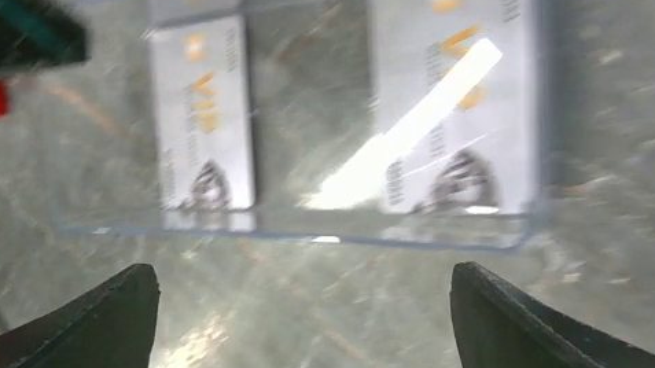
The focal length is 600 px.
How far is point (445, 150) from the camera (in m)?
0.206
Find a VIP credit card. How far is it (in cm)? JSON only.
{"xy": [451, 8], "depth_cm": 19.9}
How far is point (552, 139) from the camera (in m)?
0.212
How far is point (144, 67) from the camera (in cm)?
30.3
